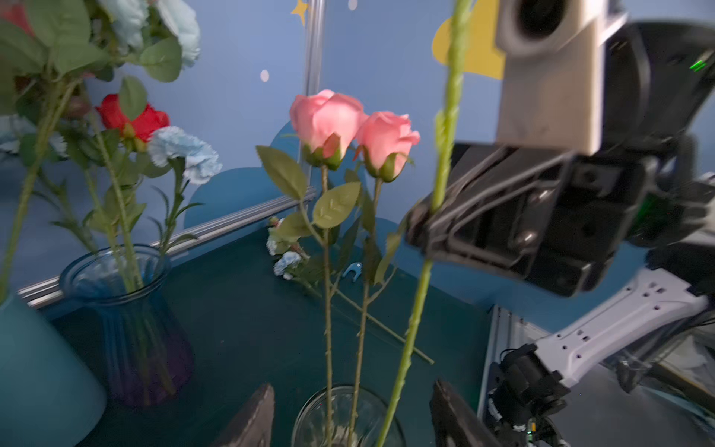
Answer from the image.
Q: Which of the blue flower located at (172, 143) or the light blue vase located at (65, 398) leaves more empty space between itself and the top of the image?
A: The light blue vase.
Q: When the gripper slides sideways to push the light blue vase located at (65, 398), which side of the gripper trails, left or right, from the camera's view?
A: Right.
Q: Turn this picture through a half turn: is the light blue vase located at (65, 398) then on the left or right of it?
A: Right.
